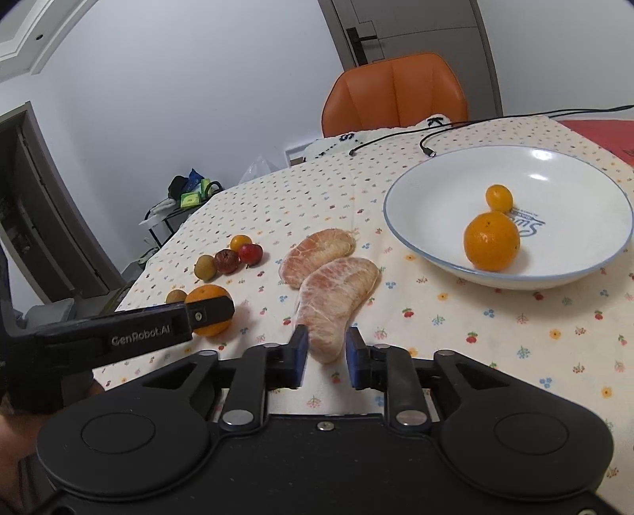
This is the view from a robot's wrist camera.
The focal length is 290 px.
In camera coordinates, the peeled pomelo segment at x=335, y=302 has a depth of 19 centimetres.
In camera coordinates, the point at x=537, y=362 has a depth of 12 centimetres.
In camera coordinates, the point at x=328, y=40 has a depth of 131 centimetres.
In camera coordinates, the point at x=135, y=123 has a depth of 164 centimetres.
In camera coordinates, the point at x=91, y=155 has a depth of 178 centimetres.
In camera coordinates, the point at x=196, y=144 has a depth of 174 centimetres.
